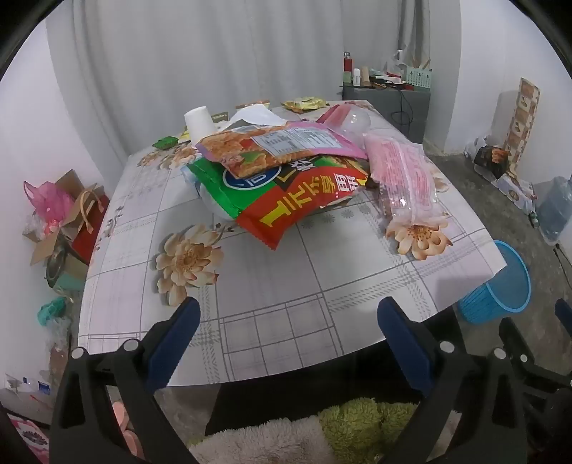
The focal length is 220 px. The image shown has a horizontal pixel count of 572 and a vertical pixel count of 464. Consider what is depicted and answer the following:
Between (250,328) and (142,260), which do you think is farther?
(142,260)

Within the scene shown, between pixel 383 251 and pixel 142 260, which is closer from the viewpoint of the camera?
pixel 383 251

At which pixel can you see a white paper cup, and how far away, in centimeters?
[198,121], 39.5 centimeters

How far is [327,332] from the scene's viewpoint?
0.569 feet

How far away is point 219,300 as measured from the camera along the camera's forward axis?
0.675 feet

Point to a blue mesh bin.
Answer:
(497, 286)

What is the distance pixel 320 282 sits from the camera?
20.5 cm

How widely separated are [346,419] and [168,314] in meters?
0.205

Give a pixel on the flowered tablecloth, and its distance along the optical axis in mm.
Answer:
(322, 271), 212 mm

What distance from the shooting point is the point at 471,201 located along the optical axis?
847mm

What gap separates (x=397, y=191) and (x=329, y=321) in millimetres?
163

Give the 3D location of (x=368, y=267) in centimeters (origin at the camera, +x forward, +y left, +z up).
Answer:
(20.7, -8.3, -2.7)

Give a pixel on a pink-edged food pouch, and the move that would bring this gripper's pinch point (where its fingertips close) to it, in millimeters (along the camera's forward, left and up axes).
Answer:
(279,146), offset (86, 6, 133)

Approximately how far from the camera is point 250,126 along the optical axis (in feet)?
0.898

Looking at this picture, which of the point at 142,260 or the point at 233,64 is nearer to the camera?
the point at 142,260

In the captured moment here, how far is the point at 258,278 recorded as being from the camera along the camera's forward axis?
21.6cm

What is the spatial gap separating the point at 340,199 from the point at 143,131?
1.228m

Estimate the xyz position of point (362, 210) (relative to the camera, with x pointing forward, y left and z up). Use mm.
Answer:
(256, -94, 37)

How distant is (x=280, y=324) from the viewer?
0.184 meters

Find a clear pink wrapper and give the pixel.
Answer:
(404, 178)

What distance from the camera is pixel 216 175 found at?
8.29 inches

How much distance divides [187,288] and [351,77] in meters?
1.264
